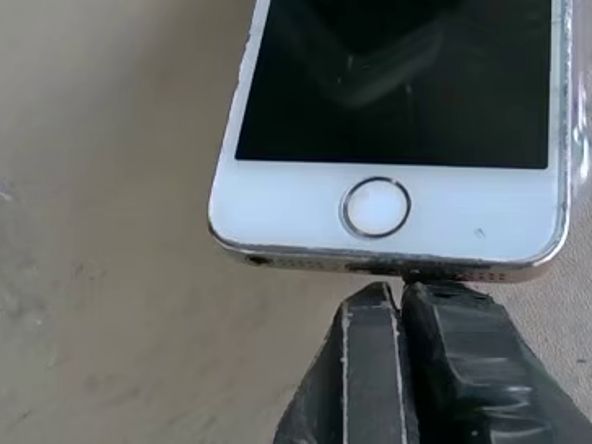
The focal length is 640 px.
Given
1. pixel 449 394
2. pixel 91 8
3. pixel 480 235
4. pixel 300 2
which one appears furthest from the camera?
pixel 91 8

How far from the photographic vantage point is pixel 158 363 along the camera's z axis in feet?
0.446

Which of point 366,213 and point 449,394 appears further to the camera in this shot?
point 366,213

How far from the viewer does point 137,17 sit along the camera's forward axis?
0.162m

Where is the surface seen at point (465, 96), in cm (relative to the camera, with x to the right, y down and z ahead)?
(2.7, -2.0, 10.2)

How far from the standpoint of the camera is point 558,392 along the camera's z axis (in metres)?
0.064

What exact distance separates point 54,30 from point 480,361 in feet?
0.479

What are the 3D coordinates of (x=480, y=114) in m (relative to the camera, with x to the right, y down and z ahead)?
(0.029, -0.017, 0.101)

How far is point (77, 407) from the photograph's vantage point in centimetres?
13.9

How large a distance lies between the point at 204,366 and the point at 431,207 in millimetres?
63

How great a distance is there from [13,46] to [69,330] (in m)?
0.078

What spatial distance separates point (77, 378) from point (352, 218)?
0.078 metres

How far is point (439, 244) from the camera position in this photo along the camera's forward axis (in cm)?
9.4

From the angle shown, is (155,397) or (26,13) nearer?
(155,397)

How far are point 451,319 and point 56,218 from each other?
109 mm

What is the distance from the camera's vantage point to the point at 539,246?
91 mm

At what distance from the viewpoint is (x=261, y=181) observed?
0.105 metres

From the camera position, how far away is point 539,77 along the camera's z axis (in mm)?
101

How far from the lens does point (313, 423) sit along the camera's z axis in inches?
2.52

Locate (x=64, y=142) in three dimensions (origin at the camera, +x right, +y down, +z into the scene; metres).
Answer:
(-0.056, -0.019, 0.159)

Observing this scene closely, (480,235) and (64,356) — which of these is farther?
(64,356)

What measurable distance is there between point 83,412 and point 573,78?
125 millimetres

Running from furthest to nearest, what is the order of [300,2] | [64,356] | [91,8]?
[91,8] > [64,356] > [300,2]
